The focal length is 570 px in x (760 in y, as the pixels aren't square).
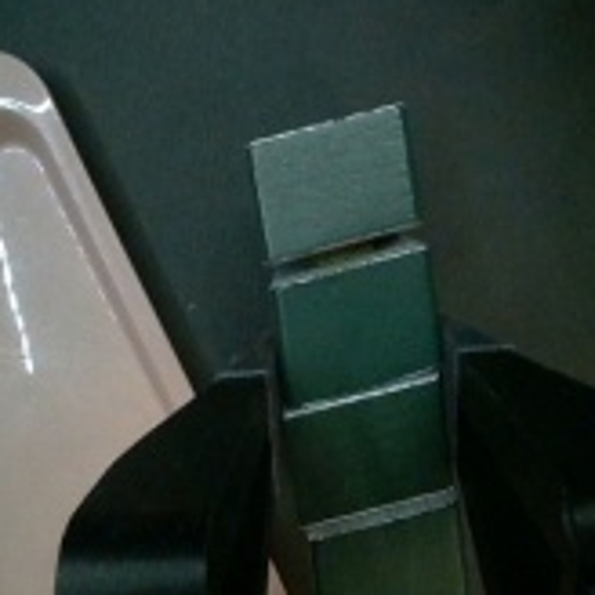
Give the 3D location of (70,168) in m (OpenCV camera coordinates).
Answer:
(-0.066, -0.028, 0.170)

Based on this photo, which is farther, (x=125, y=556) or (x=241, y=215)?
(x=241, y=215)

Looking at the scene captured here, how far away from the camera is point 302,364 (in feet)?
0.387

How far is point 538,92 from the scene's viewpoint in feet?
0.575

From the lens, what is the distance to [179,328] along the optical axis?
0.185 meters

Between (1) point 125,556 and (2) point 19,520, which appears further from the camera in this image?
(2) point 19,520

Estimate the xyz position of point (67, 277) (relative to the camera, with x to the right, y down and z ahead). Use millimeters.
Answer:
(-70, -5, 181)

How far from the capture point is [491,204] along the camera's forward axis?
0.179 meters

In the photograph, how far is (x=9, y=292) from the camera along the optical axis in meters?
0.182

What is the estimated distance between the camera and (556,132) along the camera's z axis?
176mm

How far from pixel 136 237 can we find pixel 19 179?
0.036m

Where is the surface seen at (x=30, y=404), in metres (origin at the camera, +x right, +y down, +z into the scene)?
(-0.083, 0.025, 0.185)

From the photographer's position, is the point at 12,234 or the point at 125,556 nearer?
the point at 125,556

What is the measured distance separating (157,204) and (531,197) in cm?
12.0

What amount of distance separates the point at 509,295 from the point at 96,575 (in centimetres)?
14.6

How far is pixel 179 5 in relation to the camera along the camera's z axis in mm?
176

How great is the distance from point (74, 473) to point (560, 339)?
0.160m

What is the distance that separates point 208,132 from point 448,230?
3.13 inches

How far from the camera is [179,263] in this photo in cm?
18.4

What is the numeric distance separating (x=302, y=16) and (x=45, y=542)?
14.9 cm

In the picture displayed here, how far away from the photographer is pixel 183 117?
0.588 feet
